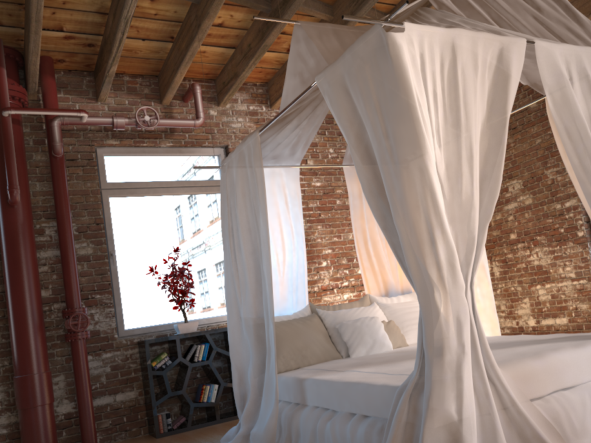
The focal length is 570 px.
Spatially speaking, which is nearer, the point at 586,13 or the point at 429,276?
the point at 429,276

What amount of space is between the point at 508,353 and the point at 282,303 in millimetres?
1911

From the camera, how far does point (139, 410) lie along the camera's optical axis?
199 inches

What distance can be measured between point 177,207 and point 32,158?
4.36ft

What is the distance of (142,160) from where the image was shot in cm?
564

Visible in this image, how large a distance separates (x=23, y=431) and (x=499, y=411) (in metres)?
3.71

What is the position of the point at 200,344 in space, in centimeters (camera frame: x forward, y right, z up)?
(517, -86, -112)

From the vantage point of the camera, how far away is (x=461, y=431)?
7.20ft

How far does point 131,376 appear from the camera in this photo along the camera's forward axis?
16.7 ft

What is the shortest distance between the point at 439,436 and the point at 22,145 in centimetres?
416

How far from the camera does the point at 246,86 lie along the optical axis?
6203 mm

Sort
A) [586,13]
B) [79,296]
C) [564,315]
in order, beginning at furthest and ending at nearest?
[564,315], [586,13], [79,296]

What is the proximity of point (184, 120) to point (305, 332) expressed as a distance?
2.39 meters

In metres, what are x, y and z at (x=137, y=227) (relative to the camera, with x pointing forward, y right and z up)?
(5.49, -1.50, -0.06)

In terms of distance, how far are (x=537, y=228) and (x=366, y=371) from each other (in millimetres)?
3626

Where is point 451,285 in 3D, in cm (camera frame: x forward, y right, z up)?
(239, 67, -28)

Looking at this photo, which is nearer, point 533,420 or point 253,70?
point 533,420

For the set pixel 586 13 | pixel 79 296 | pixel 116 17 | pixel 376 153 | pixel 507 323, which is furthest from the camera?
pixel 507 323

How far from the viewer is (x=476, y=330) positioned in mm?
2403

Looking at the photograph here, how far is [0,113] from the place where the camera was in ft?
15.3

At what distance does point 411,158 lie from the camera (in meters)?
2.46

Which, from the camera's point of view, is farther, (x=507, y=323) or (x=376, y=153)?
(x=507, y=323)

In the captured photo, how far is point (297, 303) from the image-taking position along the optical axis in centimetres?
455
